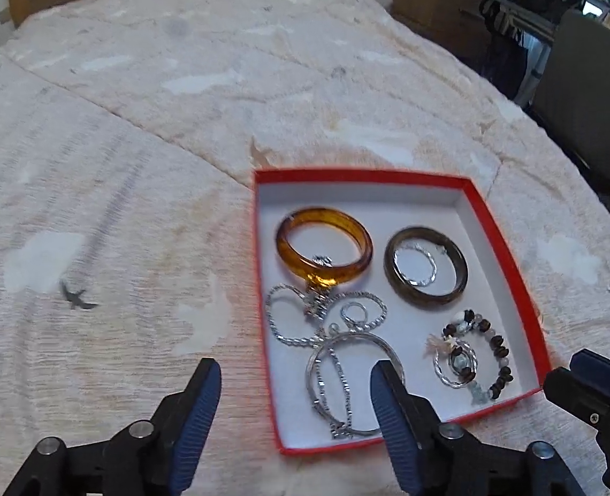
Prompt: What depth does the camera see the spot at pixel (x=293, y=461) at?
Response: About 0.158 meters

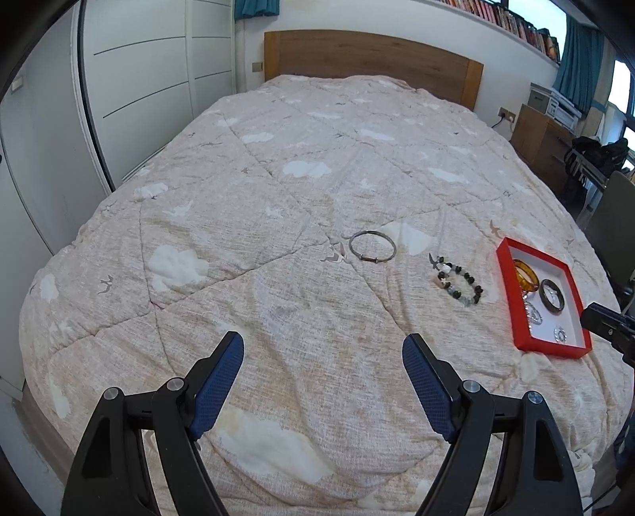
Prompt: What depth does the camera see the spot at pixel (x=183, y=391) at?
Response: About 0.064 meters

